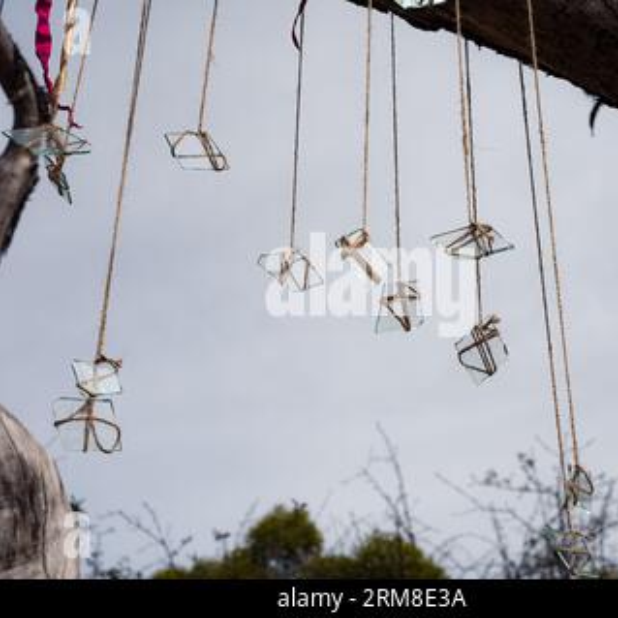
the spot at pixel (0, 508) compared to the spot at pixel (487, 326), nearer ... The spot at pixel (487, 326).
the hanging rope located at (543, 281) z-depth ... 8.1 feet.
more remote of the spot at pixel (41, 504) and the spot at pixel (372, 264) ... The spot at pixel (41, 504).
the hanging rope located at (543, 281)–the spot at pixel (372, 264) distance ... 0.8 feet.
